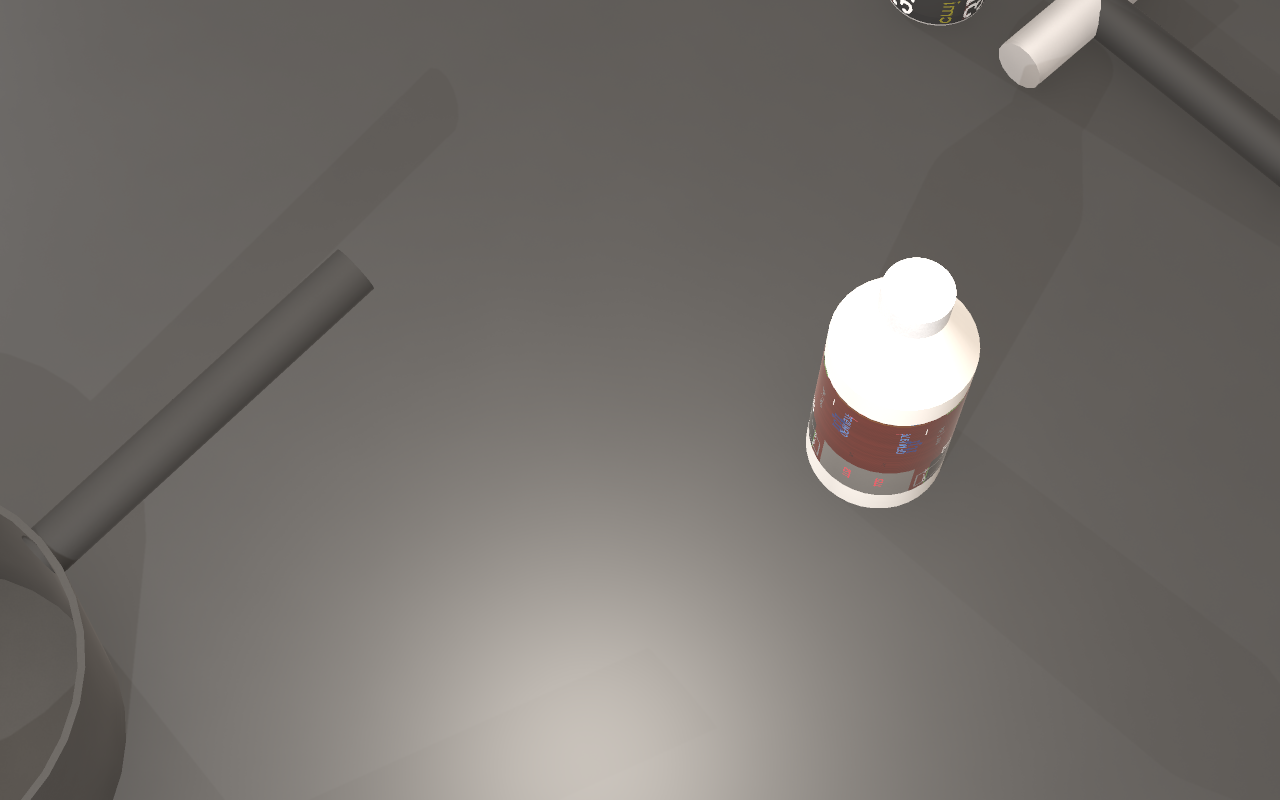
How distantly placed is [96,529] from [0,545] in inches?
2.60

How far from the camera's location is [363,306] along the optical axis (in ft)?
3.318

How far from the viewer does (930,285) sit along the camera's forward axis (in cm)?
85.5

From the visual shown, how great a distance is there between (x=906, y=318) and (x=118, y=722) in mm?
368

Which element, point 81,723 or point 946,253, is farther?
point 946,253

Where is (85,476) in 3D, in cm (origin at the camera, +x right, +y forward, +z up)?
(-25.0, 97.0, -3.5)

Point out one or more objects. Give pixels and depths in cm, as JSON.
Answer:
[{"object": "bottle", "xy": [891, 385], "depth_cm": 87.5}]

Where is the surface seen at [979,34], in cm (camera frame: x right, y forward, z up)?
(17.2, 108.7, 18.5)

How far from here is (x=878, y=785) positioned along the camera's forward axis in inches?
36.02

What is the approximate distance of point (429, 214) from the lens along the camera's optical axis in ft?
3.393

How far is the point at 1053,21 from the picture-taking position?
1.060m

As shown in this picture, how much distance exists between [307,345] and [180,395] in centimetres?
5.5

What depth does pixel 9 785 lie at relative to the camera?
2.962ft

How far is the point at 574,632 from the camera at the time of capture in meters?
0.942

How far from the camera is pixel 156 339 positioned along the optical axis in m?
1.001

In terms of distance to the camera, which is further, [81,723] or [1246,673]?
[1246,673]

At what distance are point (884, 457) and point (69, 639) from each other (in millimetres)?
361

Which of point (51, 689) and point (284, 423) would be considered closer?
point (51, 689)
